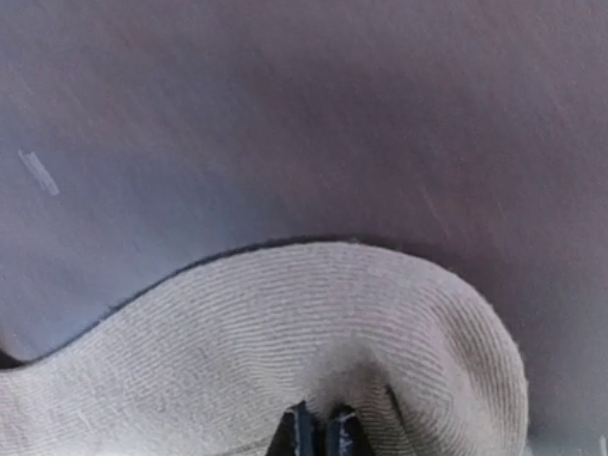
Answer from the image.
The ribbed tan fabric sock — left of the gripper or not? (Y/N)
Y.
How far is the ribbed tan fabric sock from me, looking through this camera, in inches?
4 in.
